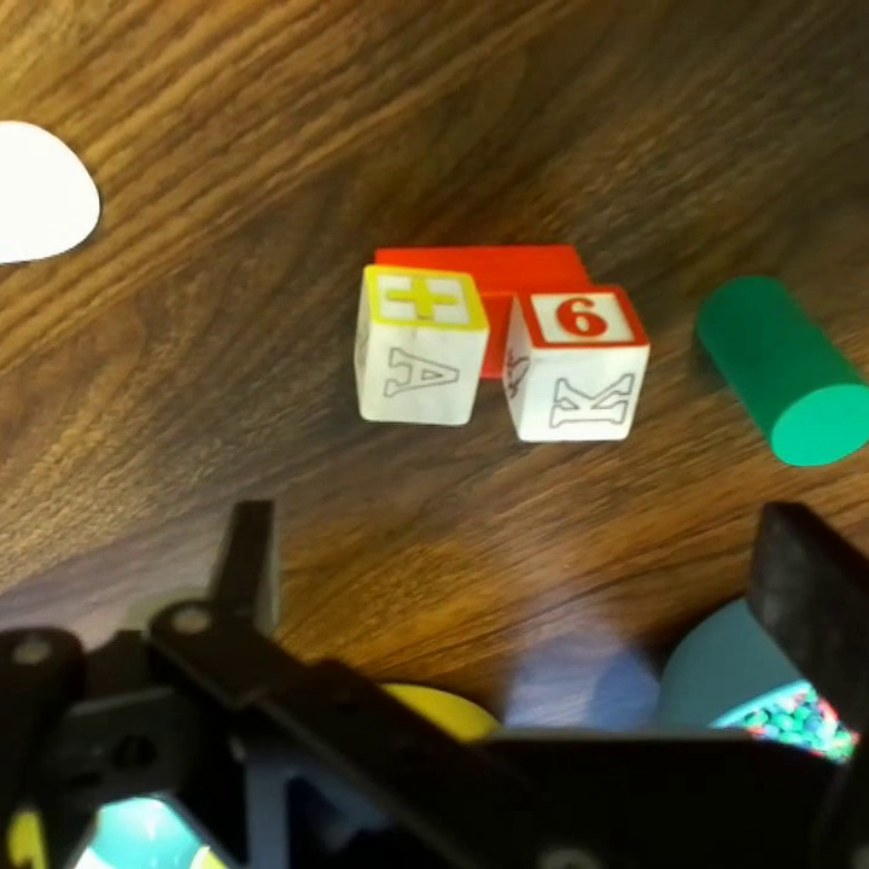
A crop window starts centred on the image; to bring it closer to the cylinder seen at (814, 406), should it slide left or right?
right
In the image, which direction should the cylinder seen at (814, 406) be nudged to increase its distance from the orange plush block seen at (513, 269), right or left?
right
